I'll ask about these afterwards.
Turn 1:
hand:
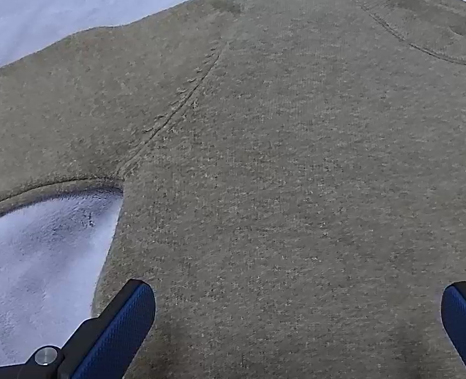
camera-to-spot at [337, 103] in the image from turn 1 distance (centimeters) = 19.4
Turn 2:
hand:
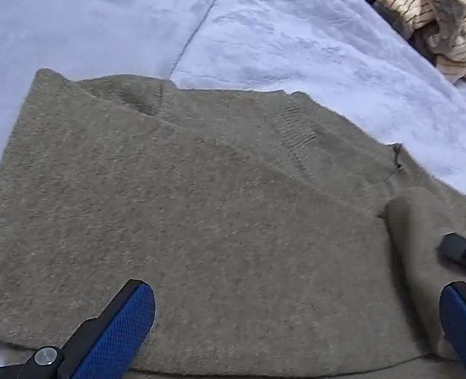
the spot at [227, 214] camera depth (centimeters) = 19.4
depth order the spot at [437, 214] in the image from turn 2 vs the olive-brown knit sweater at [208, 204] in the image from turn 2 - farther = spot at [437, 214] in the image from turn 2
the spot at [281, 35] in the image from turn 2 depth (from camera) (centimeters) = 34.3
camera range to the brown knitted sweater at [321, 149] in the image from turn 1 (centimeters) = 18.2
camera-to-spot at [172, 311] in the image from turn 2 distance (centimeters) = 15.3
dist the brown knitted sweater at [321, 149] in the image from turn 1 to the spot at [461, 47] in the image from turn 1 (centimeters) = 16.0
